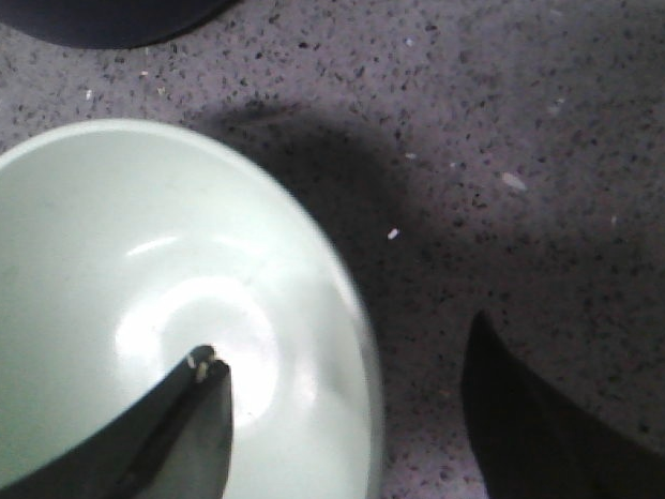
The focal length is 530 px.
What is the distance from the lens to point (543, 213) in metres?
0.15

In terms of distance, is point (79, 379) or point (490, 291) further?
point (79, 379)

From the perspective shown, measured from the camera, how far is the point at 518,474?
8.7cm

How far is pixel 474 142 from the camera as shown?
0.15 meters

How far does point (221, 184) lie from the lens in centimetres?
14.2

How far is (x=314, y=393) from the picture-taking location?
166 millimetres

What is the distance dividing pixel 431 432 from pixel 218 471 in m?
0.07

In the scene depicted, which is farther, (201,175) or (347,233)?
(347,233)

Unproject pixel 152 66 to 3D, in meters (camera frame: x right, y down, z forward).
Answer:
(-0.063, -0.064, 0.184)

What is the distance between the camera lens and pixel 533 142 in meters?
0.15

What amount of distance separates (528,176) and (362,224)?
5.0cm

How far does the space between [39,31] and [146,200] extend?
0.223 feet

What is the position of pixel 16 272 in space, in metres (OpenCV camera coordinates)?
(-0.094, 0.007, 0.159)

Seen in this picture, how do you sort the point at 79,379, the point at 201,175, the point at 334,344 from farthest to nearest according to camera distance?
the point at 79,379, the point at 334,344, the point at 201,175

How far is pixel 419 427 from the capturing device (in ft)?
0.52

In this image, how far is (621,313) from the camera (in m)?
0.14

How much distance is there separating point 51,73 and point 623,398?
21.6cm

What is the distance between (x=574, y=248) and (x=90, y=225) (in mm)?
142

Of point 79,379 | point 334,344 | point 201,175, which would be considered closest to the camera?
point 201,175

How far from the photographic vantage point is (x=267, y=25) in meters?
0.17

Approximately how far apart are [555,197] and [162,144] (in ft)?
0.35

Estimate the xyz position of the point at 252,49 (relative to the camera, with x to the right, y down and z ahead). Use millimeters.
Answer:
(-27, -66, 174)

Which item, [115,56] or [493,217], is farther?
[115,56]
